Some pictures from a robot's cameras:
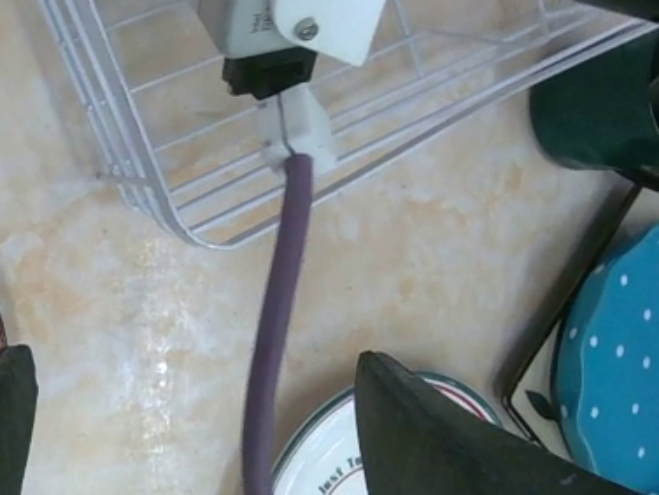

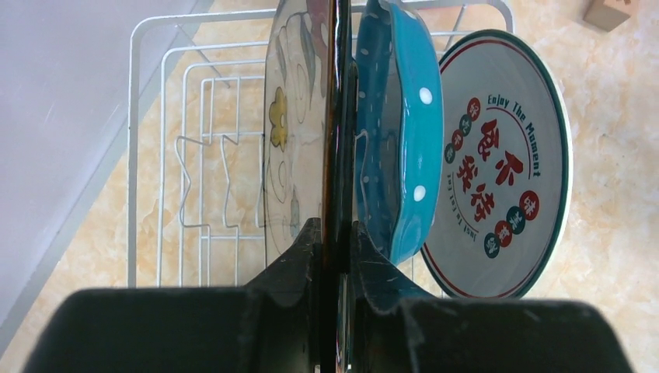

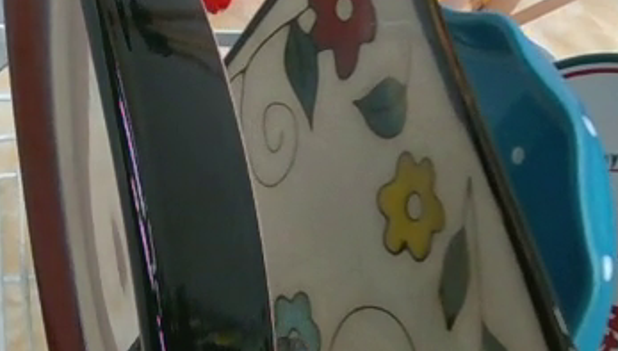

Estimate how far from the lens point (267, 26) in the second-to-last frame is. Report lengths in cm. Its depth is about 38.9 cm.
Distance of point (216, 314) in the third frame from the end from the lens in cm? About 39.9 cm from the camera.
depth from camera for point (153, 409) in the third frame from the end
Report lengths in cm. The camera is 37.8 cm from point (153, 409) in the third frame from the end.
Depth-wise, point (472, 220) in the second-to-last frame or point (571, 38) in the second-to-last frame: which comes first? Point (472, 220) in the second-to-last frame is nearer.
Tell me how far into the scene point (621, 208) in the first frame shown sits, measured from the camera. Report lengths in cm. Somewhere near 55.7 cm.
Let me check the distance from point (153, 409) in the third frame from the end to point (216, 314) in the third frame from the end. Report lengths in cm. My estimate is 6.0 cm.
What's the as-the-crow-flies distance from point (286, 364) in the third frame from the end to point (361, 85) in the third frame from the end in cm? Close to 16.6 cm.
